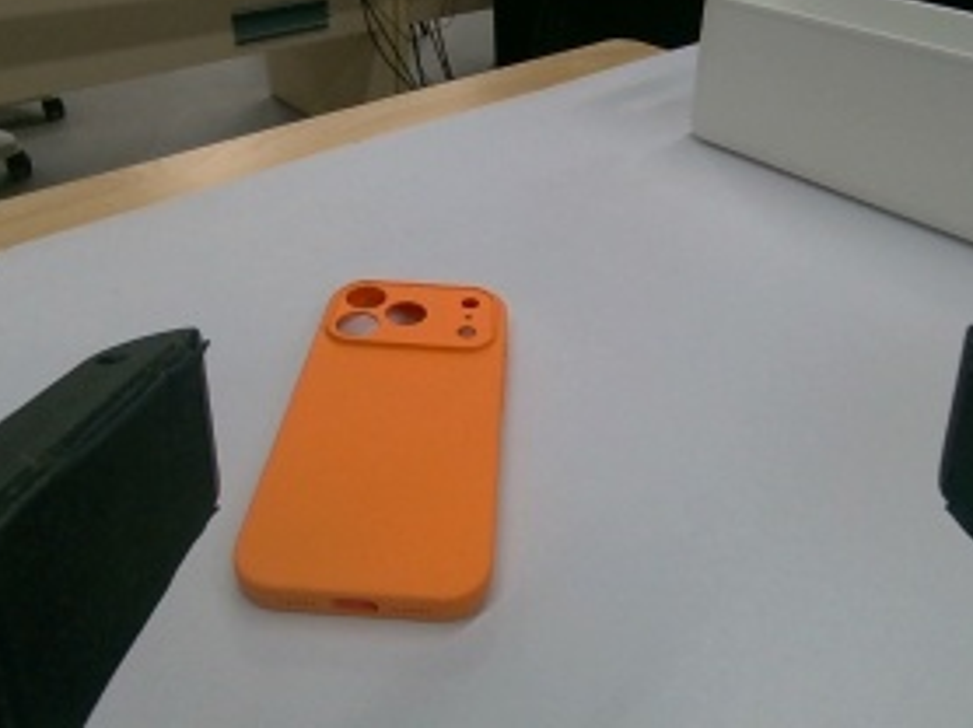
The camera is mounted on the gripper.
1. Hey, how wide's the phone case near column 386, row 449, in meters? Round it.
About 0.08 m, judging by the image.
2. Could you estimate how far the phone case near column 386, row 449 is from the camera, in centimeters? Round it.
I'd say 25 cm.
